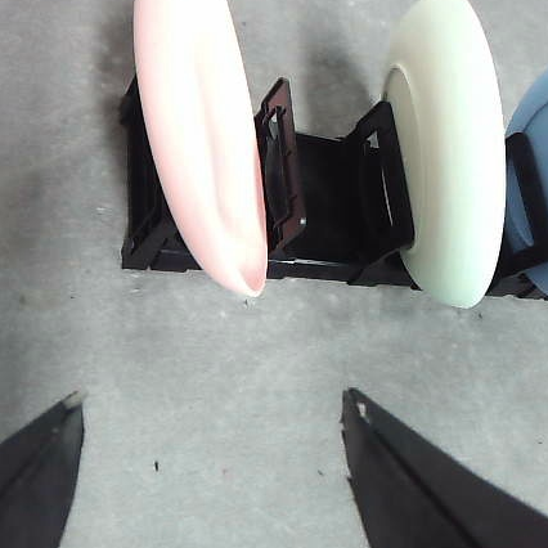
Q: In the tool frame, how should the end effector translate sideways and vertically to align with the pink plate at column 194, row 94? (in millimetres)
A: 9mm to the left, then 54mm up
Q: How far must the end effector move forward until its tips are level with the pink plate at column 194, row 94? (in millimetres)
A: 146mm
